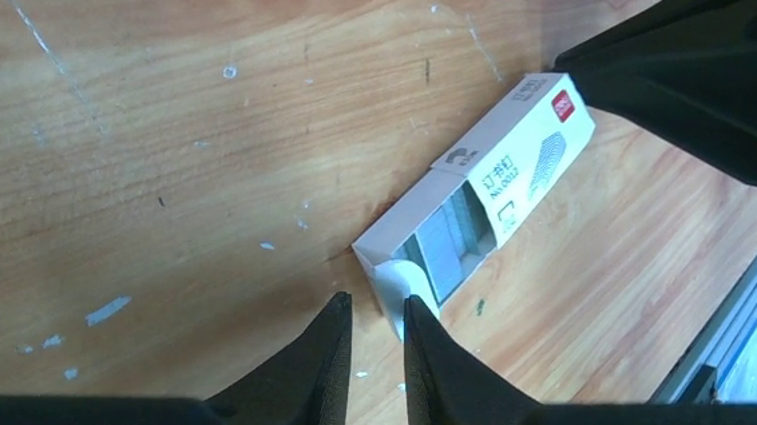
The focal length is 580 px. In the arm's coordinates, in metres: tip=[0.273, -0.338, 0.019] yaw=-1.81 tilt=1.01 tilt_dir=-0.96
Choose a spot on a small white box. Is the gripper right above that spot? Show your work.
Small white box: pixel (456, 218)
Where the gripper would land: (343, 293)
Gap right in the picture ~ 0.027 m
Gap up in the picture ~ 0.021 m
Picture right, in the arm's axes = (cos(yaw), sin(yaw)) = (cos(-1.81), sin(-1.81)) = (-0.237, -0.972)
Picture up, in the arm's axes = (-sin(yaw), cos(yaw)) = (0.972, -0.237)
Move = gap right * picture right + gap up * picture up = 0.027 * (-0.237, -0.972) + 0.021 * (0.972, -0.237) = (0.014, -0.031) m
Target = tip + move = (0.273, -0.338) + (0.014, -0.031) = (0.287, -0.369) m
Length of the move = sqrt(0.014**2 + (-0.031)**2) = 0.034 m
Lined up (within 0.02 m)? 0.034 >= 0.02, so no
